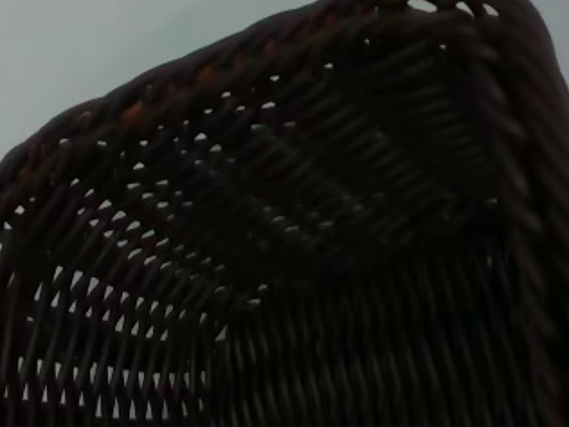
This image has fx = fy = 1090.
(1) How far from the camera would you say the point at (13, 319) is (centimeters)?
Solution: 31.6 cm
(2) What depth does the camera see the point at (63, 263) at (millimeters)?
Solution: 322 mm
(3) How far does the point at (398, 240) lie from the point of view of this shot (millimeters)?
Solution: 326 mm
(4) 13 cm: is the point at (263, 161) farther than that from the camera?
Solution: yes
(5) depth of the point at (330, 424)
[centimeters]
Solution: 32.2 cm
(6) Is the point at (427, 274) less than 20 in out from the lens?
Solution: yes
